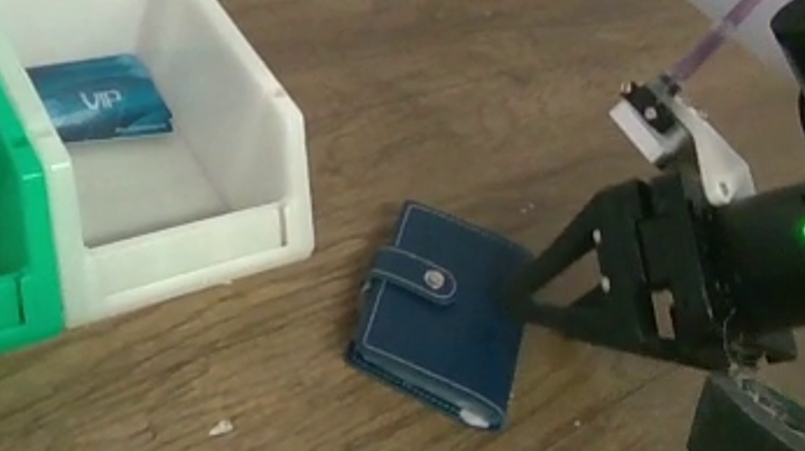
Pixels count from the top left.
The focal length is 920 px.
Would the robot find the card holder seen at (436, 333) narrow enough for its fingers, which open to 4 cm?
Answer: no
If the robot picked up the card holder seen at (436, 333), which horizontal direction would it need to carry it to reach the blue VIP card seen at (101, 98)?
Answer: left
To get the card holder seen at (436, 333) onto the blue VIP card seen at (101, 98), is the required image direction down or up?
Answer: up
